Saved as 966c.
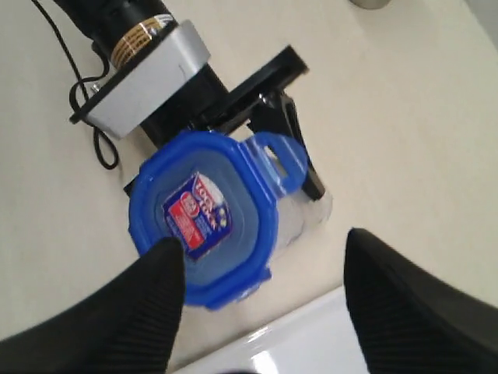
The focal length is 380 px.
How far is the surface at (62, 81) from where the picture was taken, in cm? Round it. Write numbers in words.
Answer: thirty-nine centimetres
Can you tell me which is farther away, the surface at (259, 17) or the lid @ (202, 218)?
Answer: the surface at (259, 17)
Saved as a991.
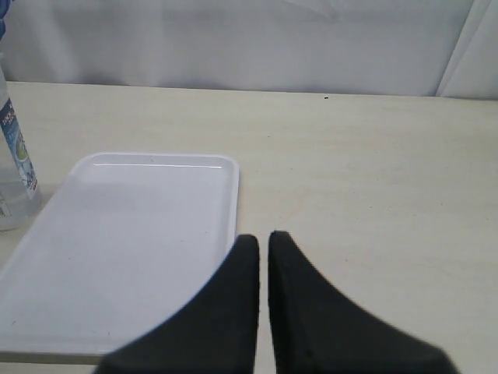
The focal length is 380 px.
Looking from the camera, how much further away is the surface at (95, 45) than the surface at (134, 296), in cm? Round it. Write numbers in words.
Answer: thirty-five centimetres
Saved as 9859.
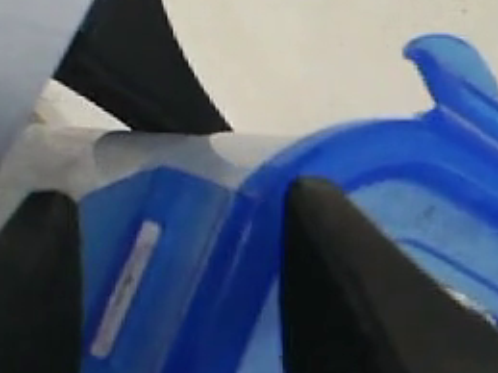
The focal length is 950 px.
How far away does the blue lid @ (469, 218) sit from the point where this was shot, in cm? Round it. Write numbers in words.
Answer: fifteen centimetres
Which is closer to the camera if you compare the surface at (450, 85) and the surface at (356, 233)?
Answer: the surface at (356, 233)
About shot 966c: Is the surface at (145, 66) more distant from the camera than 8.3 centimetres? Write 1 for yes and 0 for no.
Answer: 1
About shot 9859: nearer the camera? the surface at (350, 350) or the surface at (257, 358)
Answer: the surface at (350, 350)
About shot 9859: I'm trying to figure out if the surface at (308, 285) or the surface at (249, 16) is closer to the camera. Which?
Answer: the surface at (308, 285)
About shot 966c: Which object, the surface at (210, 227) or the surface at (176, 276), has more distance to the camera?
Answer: the surface at (210, 227)
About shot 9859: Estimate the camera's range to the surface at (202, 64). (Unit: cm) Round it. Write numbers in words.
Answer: thirty-one centimetres
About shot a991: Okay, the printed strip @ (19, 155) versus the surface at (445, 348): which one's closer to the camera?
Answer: the surface at (445, 348)
